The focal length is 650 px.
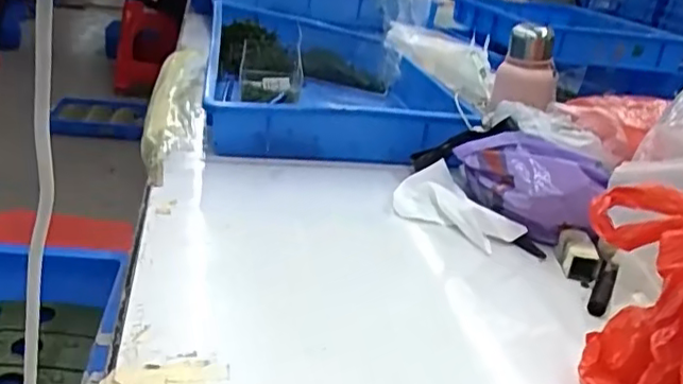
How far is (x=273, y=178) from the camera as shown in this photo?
0.799 meters

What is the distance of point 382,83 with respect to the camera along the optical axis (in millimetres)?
1162

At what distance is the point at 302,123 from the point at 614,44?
806 millimetres

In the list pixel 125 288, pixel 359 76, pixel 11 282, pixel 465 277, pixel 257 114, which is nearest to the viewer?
pixel 125 288

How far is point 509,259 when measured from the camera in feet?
2.199

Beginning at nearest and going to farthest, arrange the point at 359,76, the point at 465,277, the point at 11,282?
1. the point at 11,282
2. the point at 465,277
3. the point at 359,76

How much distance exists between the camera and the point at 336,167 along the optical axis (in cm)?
82.5

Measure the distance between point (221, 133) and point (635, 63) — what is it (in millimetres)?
943

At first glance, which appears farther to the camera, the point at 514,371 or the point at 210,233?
the point at 514,371

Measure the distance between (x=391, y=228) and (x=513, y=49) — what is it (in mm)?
436

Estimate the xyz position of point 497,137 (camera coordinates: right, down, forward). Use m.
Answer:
(0.171, -0.060, 0.716)

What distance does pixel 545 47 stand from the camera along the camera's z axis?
0.973m

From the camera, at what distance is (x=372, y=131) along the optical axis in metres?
0.831

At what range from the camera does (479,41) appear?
4.308 feet

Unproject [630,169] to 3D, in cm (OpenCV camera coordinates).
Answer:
(21.1, -1.7, 47.9)

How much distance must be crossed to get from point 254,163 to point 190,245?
0.221 metres

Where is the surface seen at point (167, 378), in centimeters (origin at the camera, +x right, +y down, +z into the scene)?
(-11.6, 12.4, 42.8)

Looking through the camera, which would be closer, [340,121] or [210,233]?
[210,233]

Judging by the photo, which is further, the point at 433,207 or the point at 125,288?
the point at 433,207

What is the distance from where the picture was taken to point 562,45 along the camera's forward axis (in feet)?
4.175

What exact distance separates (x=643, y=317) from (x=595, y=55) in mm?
987

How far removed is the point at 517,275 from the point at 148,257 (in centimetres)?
36.8

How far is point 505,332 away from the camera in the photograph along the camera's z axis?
723 mm
